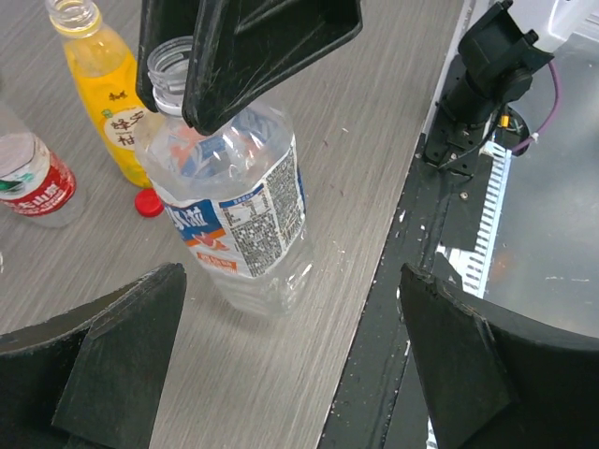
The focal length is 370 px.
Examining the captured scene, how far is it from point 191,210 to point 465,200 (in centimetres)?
40.1

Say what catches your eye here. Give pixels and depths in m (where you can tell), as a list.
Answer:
- water bottle (239, 216)
- red cap (146, 201): 0.407 m
- orange juice bottle (106, 98): 0.288 m

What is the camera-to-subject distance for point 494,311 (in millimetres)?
93

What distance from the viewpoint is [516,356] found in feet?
0.231

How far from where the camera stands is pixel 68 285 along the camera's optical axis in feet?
1.239

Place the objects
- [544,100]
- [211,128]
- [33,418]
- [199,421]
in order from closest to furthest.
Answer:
[33,418] < [211,128] < [199,421] < [544,100]

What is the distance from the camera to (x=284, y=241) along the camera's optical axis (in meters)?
0.204

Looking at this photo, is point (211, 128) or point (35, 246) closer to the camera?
point (211, 128)

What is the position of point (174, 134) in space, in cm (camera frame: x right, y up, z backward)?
(-5.4, 3.9, -15.7)

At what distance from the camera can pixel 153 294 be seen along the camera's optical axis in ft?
0.385

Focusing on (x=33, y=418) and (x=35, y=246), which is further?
(x=35, y=246)

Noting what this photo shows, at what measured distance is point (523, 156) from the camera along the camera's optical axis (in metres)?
0.504

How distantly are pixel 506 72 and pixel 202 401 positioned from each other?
1.526 ft

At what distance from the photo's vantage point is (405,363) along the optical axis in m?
0.390

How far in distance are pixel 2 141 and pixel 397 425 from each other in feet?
1.398

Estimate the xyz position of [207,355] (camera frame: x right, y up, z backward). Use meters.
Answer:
(-0.094, -0.131, -0.371)

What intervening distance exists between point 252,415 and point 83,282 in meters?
0.220

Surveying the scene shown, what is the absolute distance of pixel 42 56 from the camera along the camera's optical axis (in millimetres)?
470
